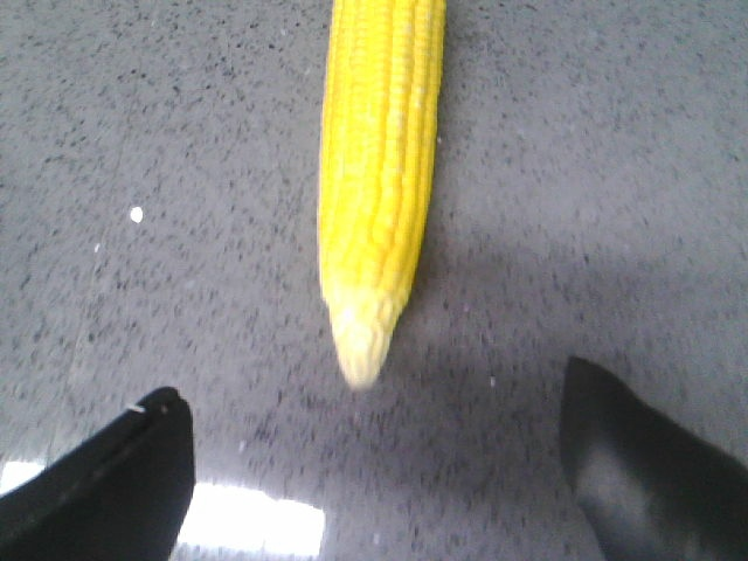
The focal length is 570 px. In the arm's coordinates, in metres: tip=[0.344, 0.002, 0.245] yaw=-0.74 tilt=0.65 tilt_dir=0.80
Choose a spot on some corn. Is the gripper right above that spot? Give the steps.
Corn: at (386, 41)
Where the gripper would land: (378, 432)
Error right in the picture: about 0.005 m
Error up in the picture: about 0.150 m
Picture right, in the arm's axes = (cos(yaw), sin(yaw)) = (cos(-0.74), sin(-0.74)) = (0.738, -0.674)
Picture up, in the arm's axes = (-sin(yaw), cos(yaw)) = (0.674, 0.738)
Move = error right * picture right + error up * picture up = 0.005 * (0.738, -0.674) + 0.150 * (0.674, 0.738) = (0.105, 0.107) m
New position = tip + move = (0.344, 0.002) + (0.105, 0.107) = (0.449, 0.109) m
Length of the move = sqrt(0.105^2 + 0.107^2) = 0.150 m
Lined up (within 0.02 m)? 0.150 >= 0.02, so no
